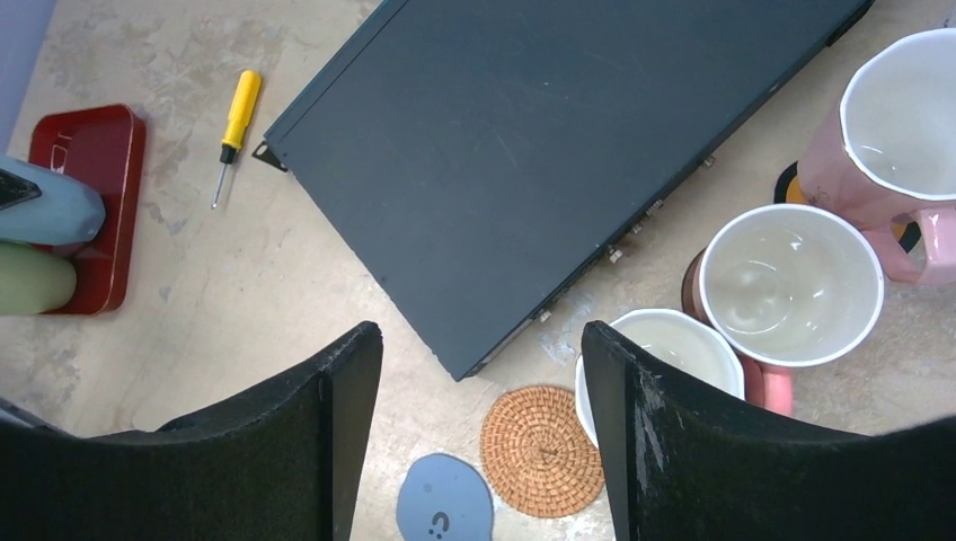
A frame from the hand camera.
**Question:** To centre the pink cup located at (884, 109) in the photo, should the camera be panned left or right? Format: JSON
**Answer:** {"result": "right"}

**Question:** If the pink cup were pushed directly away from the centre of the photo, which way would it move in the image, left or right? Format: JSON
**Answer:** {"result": "right"}

